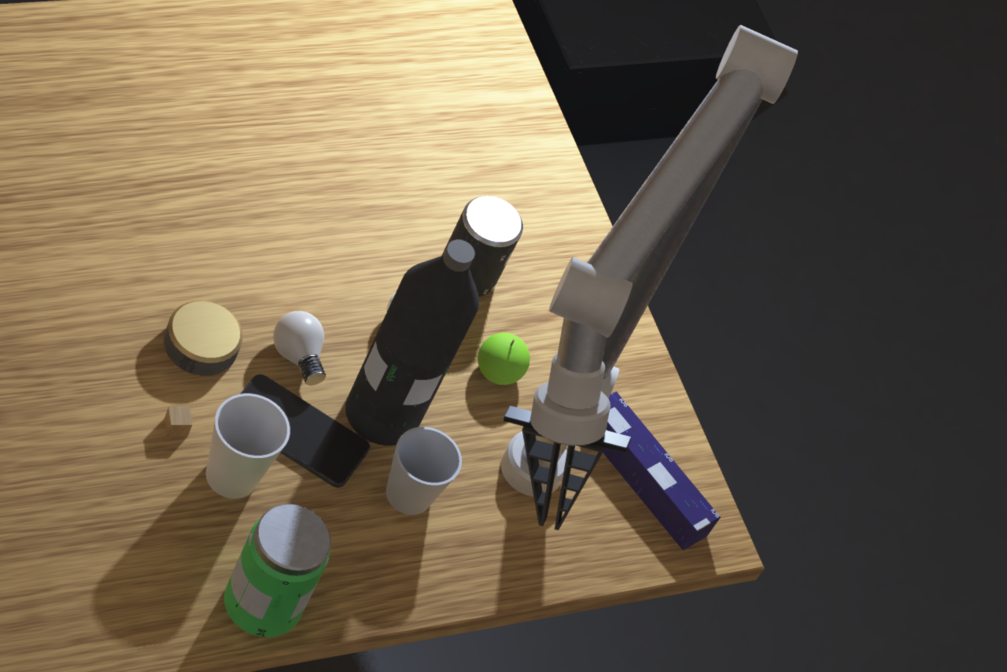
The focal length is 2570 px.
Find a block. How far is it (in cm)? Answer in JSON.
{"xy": [178, 421], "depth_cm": 281.1}
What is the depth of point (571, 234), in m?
3.176
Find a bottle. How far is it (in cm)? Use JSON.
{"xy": [414, 346], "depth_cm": 275.9}
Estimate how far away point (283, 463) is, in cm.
285.0
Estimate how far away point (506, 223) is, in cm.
300.5
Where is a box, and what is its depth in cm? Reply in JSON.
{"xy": [658, 478], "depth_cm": 294.0}
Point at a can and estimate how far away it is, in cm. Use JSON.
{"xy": [203, 337], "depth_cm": 287.1}
